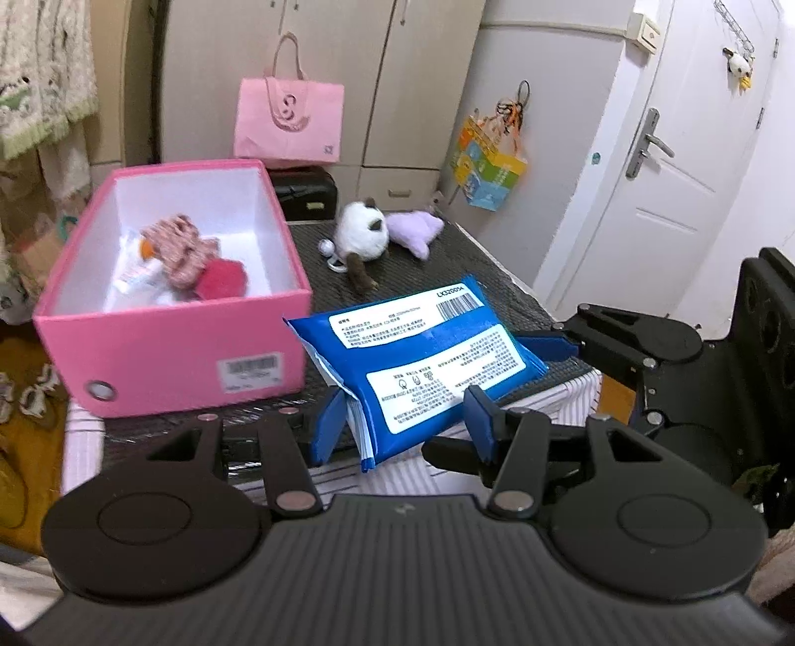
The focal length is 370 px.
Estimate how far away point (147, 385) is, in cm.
22.4
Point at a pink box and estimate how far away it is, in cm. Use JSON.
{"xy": [169, 355], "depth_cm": 21.8}
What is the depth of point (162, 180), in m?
0.375
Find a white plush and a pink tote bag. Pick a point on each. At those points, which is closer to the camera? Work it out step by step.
White plush: pixel (354, 236), depth: about 45.7 cm
Pink tote bag: pixel (288, 122), depth: about 94.2 cm
Depths: 45.7 < 94.2
Closer to the camera: white plush
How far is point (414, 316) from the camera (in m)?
0.197
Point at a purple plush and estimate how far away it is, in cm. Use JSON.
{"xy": [412, 229], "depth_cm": 52.2}
